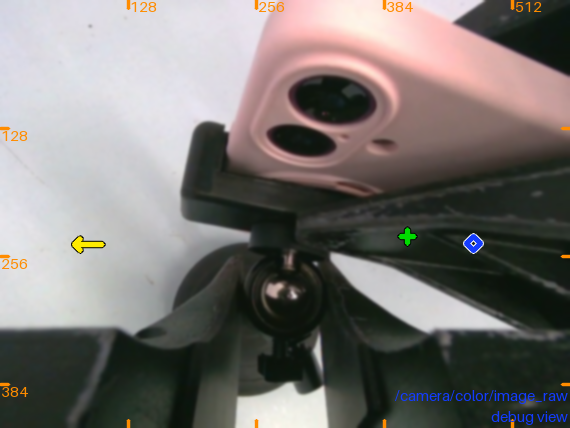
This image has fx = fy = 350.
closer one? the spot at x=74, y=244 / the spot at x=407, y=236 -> the spot at x=407, y=236
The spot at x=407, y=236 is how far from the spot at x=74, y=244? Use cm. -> 25.9 centimetres
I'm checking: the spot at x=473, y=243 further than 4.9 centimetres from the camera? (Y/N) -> Y
